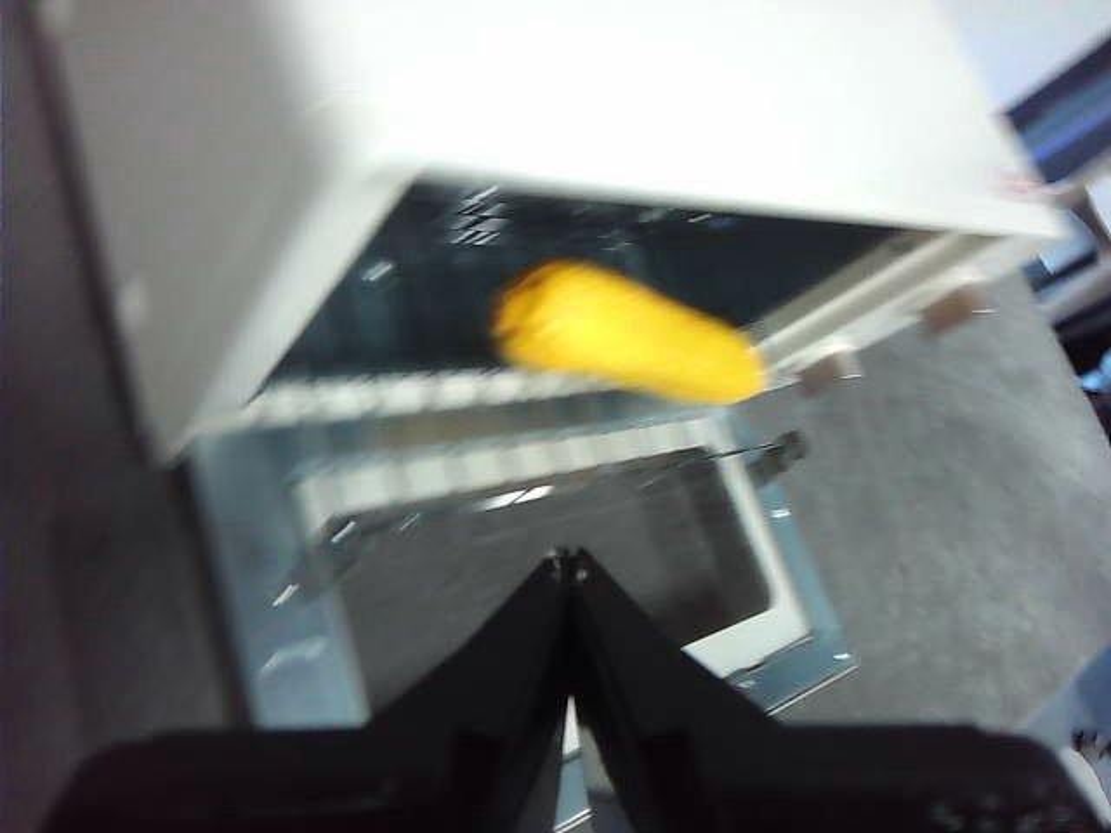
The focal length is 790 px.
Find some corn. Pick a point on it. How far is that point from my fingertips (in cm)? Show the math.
Where the fingertips would meet: at (575, 607), depth: about 12.3 cm
Corn: at (627, 332), depth: about 28.3 cm
Forward = object depth - fingertip depth = 28.3 - 12.3 = 16.0 cm
Right of the fingertips: about 2.0 cm
Down from the fingertips: about -6.0 cm
Total distance = sqrt(forward^2 + right^2 + down^2) = sqrt(16.0^2 + 2.0^2 + (-6.0)^2) = 17.2 cm
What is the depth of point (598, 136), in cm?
17.9
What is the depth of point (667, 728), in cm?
7.7
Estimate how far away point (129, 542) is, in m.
0.276
